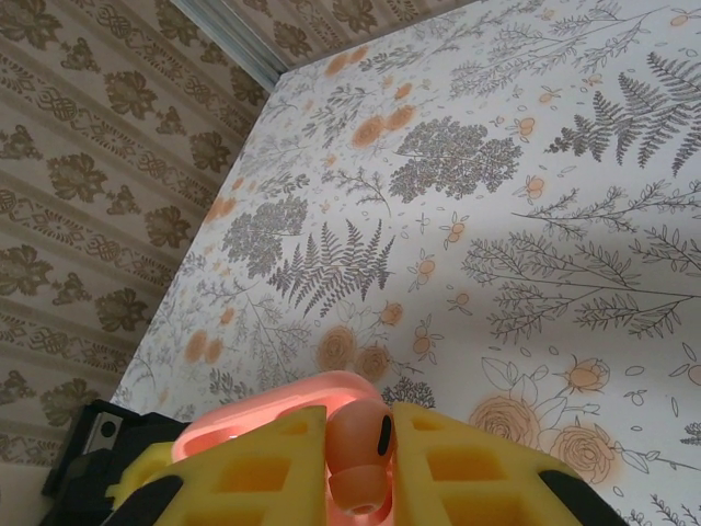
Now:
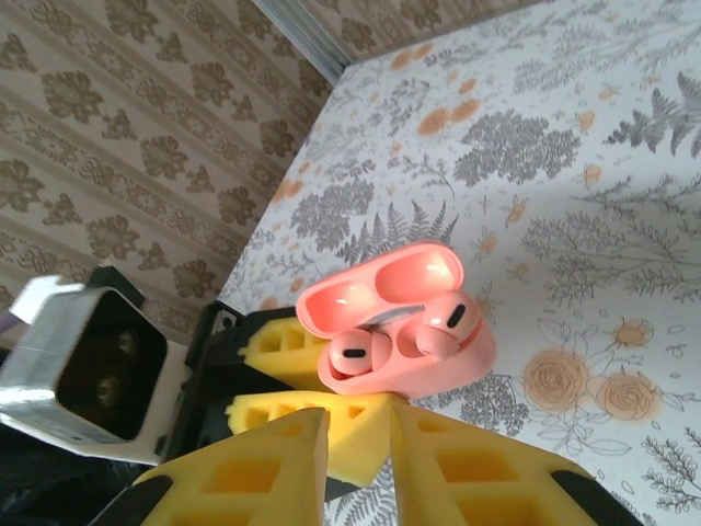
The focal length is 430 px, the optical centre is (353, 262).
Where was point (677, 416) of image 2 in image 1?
[642, 481]
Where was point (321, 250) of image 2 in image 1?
[253, 276]
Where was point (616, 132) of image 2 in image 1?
[558, 139]
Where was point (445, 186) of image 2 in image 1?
[380, 203]
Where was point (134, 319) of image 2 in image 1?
moved
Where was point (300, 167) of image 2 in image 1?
[234, 183]
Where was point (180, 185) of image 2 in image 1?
[98, 208]
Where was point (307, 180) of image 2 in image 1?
[240, 197]
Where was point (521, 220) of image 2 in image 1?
[462, 241]
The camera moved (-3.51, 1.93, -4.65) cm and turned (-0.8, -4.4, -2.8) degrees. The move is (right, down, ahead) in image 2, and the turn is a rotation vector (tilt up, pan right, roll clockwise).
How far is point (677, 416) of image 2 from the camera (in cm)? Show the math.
Same point in image 1: (642, 481)
Lens distortion: small
Without the rotation = (642, 481) rotated by (0.8, 4.4, 2.8) degrees = (678, 501)
Parallax in y = 501 - 416 = 85 px
Pixels from centre = 501 - 262 = 239 px
Depth = (focal length * move down - pixels from centre * move ahead) / parallax = (430 * 1.93 - 239 * (-4.65)) / 85 = (829.9 - (-1111.35)) / 85 = 1941.25 / 85 = 22.8 cm
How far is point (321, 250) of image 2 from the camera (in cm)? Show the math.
Same point in image 1: (253, 276)
Lens distortion: small
Without the rotation = (253, 276) rotated by (0.8, 4.4, 2.8) degrees = (287, 266)
Parallax in x = 287 - 321 = -34 px
Pixels from centre = 287 - 353 = -66 px
Depth = (focal length * move right - pixels from centre * move ahead) / parallax = (430 * (-3.51) - (-66) * (-4.65)) / (-34) = (-1509.3 - 306.9) / (-34) = -1816.2 / (-34) = 53.4 cm
